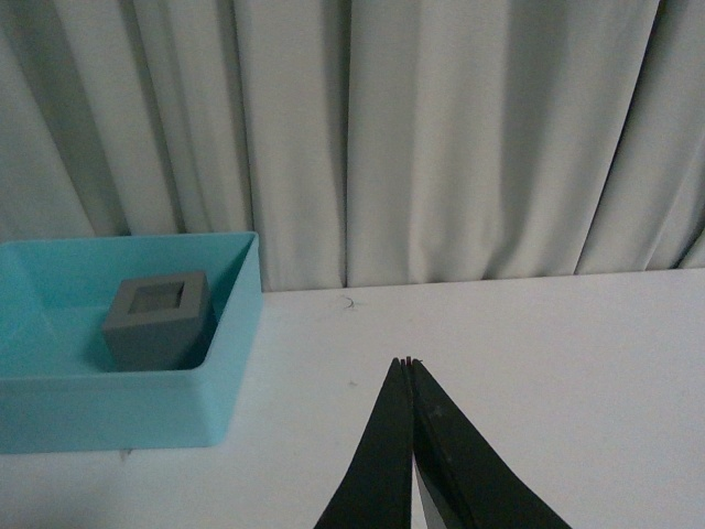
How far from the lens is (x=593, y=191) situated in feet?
1.766

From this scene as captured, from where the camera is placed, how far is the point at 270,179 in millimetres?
507

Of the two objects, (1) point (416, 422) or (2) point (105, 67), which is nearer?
(1) point (416, 422)

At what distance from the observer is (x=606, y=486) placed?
36.6 centimetres

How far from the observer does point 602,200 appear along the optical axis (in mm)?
562

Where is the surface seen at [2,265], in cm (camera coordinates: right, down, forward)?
(-42.5, -0.6, 52.7)

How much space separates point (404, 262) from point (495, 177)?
15.8 cm

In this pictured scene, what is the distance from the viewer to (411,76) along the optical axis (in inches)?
17.48

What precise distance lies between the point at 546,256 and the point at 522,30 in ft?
0.975

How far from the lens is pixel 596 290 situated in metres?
0.605

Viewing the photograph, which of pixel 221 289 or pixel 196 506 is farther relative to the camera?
pixel 221 289

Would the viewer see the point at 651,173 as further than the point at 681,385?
Yes

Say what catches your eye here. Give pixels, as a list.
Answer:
- box (111, 413)

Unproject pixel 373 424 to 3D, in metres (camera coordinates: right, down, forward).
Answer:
(0.004, 0.027, 0.076)

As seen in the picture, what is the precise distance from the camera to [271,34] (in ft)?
1.384

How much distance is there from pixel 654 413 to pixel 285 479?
36.2 centimetres

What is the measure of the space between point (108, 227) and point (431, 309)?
431 mm

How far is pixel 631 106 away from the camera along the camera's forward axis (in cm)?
48.9
